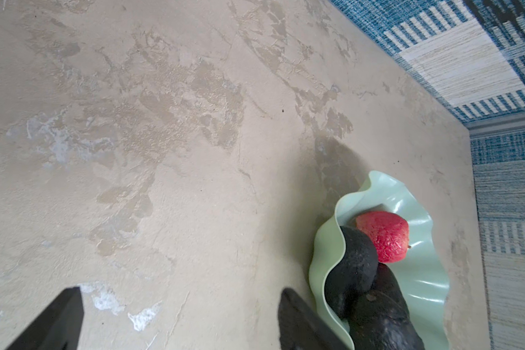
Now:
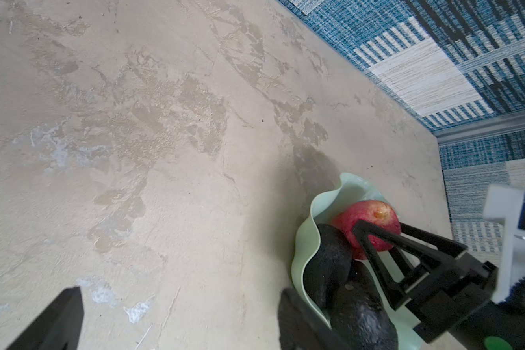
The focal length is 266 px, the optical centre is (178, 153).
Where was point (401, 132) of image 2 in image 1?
[431, 123]
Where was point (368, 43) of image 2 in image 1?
[401, 24]
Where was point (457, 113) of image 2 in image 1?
[495, 104]
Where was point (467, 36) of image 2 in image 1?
[518, 17]
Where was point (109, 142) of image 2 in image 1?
[114, 134]
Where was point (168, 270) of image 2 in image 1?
[177, 274]
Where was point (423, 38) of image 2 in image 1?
[466, 19]
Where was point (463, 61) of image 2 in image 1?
[510, 46]
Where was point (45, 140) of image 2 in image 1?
[43, 132]
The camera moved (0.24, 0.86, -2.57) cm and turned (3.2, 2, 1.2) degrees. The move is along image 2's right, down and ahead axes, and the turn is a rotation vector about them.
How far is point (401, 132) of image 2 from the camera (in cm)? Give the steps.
Same point in image 1: (431, 123)
Lens distortion: small
With the camera's turn undone = (431, 123) rotated by (-3.2, -2, -1.2) degrees = (412, 134)
Parallax in x = 412 - 401 = 11 px
Pixels from centre = 412 - 178 = 234 px
Depth = (focal length * move right - pixels from centre * move ahead) / parallax = (266 * 0.24 - 234 * (-2.57)) / 11 = (63.84 - (-601.38)) / 11 = 665.22 / 11 = 60.5 cm
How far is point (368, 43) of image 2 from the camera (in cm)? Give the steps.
Same point in image 1: (401, 24)
Lens distortion: small, but non-square pixels can throw off triangulation
Estimated depth ~ 54.1 cm
